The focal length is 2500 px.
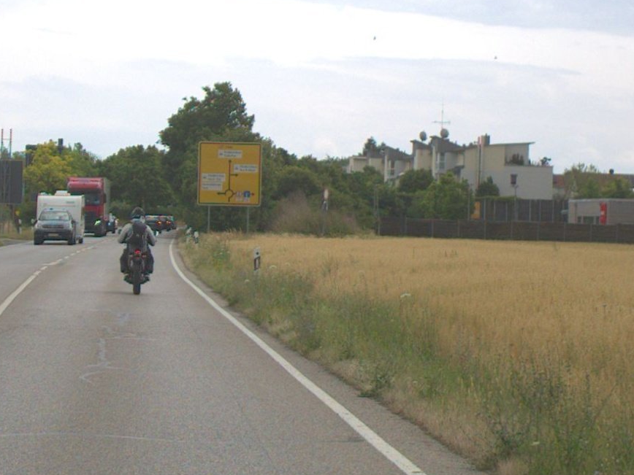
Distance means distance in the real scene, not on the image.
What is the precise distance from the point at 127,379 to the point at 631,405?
8.26 m

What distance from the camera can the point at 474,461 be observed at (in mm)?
17089

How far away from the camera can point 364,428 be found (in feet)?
64.9

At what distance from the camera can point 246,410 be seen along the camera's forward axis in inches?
836

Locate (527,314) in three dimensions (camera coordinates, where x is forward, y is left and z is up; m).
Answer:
(27.80, -2.32, -0.85)

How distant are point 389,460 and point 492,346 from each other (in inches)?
356

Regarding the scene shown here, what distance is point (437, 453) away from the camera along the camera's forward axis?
58.3ft

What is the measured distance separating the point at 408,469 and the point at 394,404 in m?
6.34

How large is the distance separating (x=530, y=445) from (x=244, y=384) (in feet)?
31.2

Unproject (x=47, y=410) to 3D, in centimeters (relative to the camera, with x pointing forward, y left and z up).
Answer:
(2051, 221, -142)

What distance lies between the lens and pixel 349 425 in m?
20.0

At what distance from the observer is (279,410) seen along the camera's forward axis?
21306mm

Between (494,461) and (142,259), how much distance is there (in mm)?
34314

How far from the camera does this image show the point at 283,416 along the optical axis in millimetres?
20738

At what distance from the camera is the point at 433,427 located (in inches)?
787

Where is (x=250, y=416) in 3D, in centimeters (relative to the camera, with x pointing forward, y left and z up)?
(2071, 55, -147)

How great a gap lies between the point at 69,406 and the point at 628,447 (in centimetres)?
674

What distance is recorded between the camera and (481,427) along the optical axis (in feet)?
61.7
